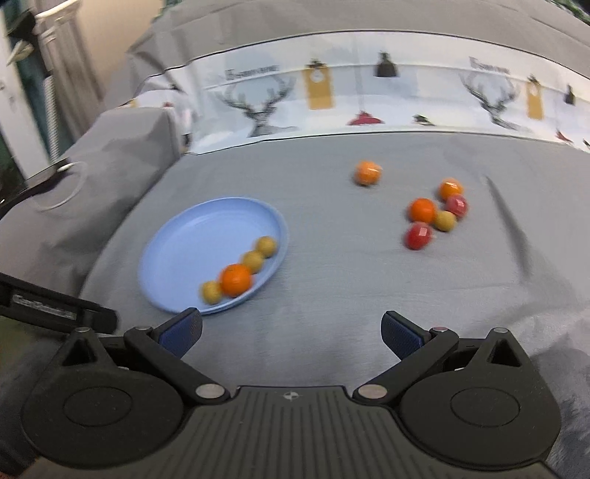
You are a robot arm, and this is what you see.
<question>If this shot were displayed mirrored, like a selfie preview, is the rounder speckled fruit at (445, 221) on the left or right of the orange at (236, 278)?
[a] right
[b] left</question>
<answer>b</answer>
<question>Would swinging the camera right bring the rounder speckled fruit at (445, 221) closer to the middle of the image?
[a] yes
[b] no</question>
<answer>a</answer>
<question>In the camera image, is it false that the red fruit at (419, 235) isn't on the orange at (236, 278)'s right?
[a] no
[b] yes</question>
<answer>b</answer>
